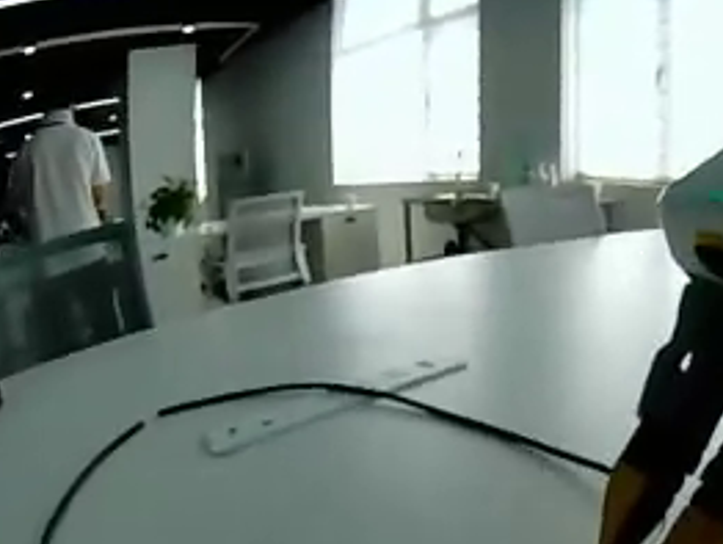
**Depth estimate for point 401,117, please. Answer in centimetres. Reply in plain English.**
From where the picture was taken, point 401,117 is about 470.8cm away.

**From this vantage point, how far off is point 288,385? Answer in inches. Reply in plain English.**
In camera coordinates, point 288,385 has a depth of 24.9in.

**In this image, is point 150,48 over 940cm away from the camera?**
no

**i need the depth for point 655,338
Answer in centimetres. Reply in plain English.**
Looking through the camera, point 655,338 is about 67.3cm away.

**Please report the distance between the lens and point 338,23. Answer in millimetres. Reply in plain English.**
Point 338,23 lies at roughly 5489mm from the camera.

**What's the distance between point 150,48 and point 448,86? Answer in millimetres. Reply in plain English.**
The actual distance between point 150,48 and point 448,86 is close to 4055mm.

